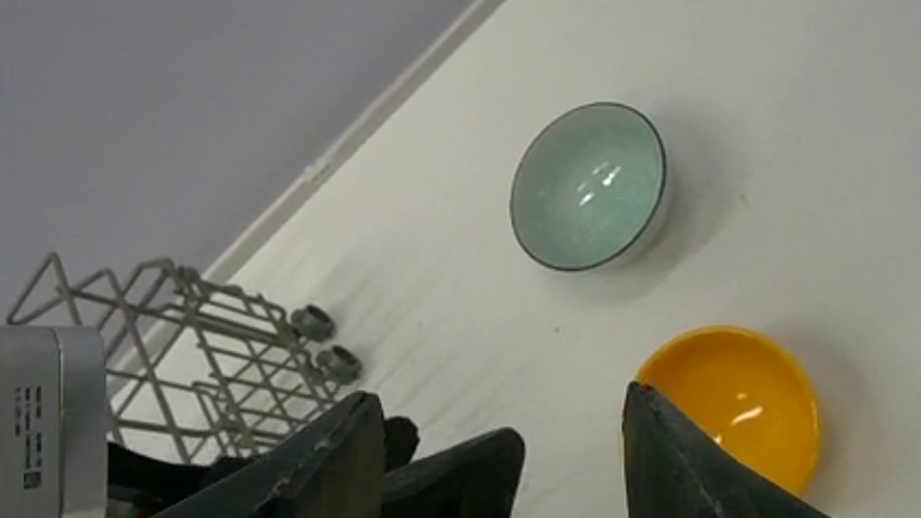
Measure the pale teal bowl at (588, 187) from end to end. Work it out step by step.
True size: about 10.6 cm
Edge pixels: (588, 105), (588, 267)
Size in pixels = 267 - 105 = 162 px
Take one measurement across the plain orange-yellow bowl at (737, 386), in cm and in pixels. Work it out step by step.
True size: about 9.4 cm
Edge pixels: (678, 338), (818, 450)
Size in pixels = sqrt((818 - 678)^2 + (450 - 338)^2) = 179 px
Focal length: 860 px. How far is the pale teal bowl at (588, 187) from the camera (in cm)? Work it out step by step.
Distance = focal length * true size / size in pixels = 860 * 10.6 / 162 = 56.3 cm
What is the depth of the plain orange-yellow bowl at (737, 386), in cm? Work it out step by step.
Distance = focal length * true size / size in pixels = 860 * 9.4 / 179 = 45.2 cm
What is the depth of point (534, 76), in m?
0.663
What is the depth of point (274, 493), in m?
0.096
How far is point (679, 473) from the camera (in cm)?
10.2
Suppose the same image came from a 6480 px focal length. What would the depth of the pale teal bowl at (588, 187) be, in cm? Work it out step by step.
Distance = focal length * true size / size in pixels = 6480 * 10.6 / 162 = 424.0 cm
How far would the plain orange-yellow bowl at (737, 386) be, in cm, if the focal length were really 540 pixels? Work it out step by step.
Distance = focal length * true size / size in pixels = 540 * 9.4 / 179 = 28.4 cm
